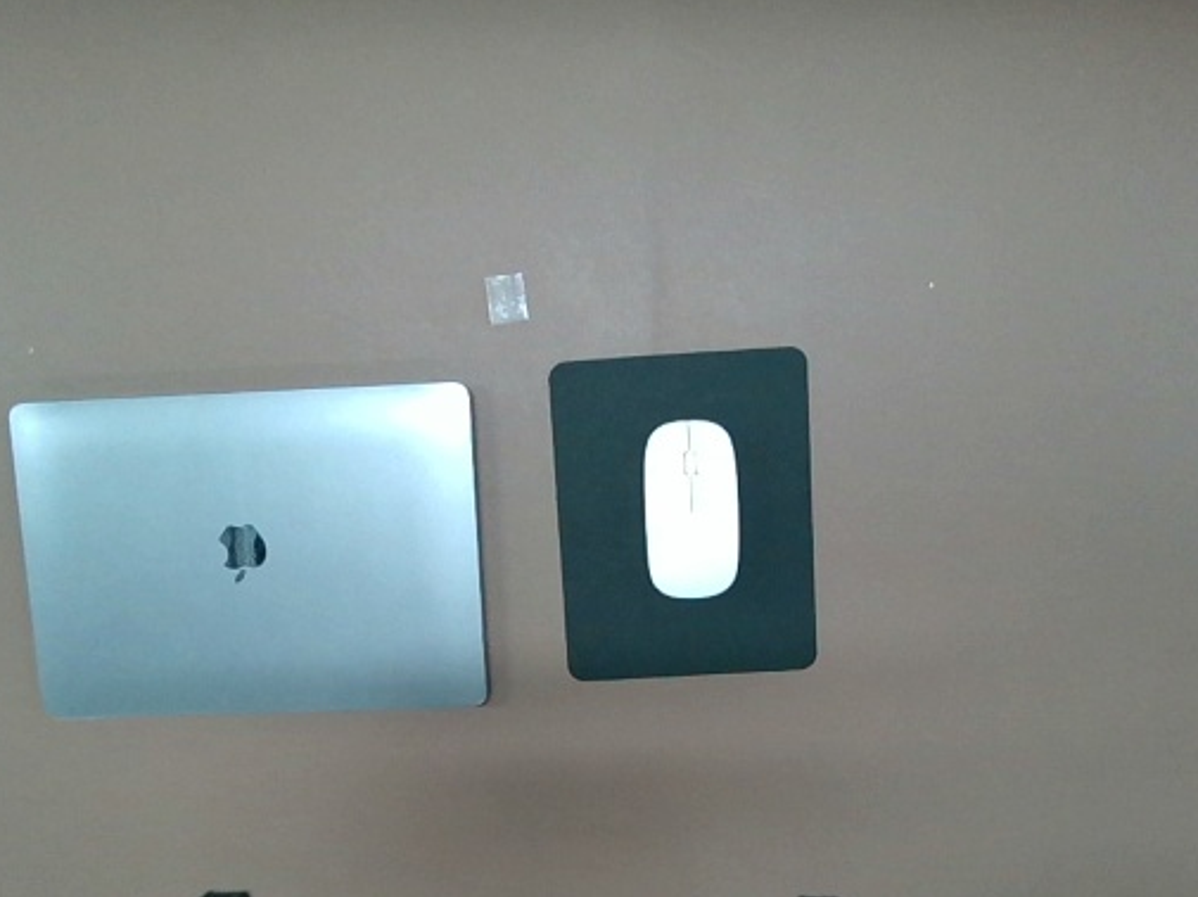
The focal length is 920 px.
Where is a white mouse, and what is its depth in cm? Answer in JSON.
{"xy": [693, 511], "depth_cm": 59.1}
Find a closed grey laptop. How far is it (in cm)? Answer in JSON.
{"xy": [247, 549], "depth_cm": 59.8}
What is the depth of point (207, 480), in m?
0.593
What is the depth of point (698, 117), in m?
0.561
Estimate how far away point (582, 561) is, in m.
0.599
